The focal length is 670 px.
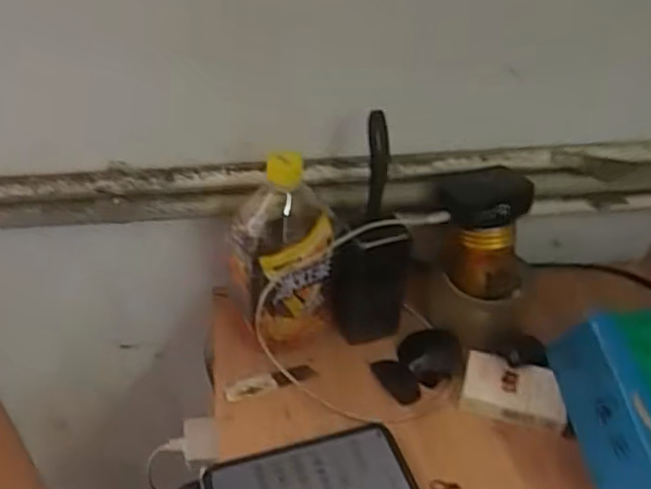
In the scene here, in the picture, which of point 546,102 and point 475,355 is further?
point 546,102

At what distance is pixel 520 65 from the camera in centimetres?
66.1

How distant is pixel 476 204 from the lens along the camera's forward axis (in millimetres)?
629

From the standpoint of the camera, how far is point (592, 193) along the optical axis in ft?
2.348

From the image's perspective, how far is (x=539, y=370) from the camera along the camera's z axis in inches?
24.78

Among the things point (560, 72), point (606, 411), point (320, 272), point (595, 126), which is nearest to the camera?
point (606, 411)

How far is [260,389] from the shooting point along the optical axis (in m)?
0.625

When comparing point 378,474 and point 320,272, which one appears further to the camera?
point 320,272

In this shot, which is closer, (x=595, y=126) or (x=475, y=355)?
(x=475, y=355)

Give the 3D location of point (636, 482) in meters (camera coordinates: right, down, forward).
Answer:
(0.213, 0.164, 0.474)

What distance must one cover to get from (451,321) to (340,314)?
0.388 ft

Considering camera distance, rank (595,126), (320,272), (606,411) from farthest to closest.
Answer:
1. (595,126)
2. (320,272)
3. (606,411)

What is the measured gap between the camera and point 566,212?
736 millimetres

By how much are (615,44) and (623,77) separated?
0.058 m

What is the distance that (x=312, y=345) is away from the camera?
2.204 ft

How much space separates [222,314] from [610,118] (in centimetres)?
47.5

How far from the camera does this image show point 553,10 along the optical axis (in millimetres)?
580

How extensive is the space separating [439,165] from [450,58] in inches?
3.98

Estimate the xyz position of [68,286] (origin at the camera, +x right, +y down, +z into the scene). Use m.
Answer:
(-0.282, 0.046, 0.713)

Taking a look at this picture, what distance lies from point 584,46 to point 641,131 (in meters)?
0.171

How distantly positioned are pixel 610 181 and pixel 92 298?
1.856 feet

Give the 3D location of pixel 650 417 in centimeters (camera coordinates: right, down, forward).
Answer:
(22.7, 12.1, 48.4)

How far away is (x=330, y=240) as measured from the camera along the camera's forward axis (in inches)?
23.28
